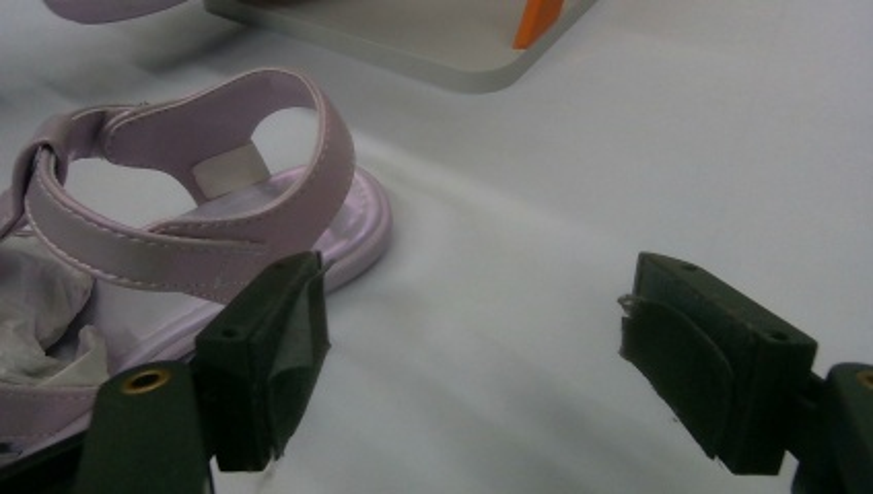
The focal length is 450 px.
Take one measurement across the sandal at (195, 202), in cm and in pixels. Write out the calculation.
Actual span ≈ 7.1 cm
Edges: (64, 262), (347, 134)
Span in the image = √((347 − 64)² + (262 − 134)²) = 311 px
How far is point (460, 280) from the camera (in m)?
0.153
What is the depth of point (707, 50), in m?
0.236
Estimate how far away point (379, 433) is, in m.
0.123
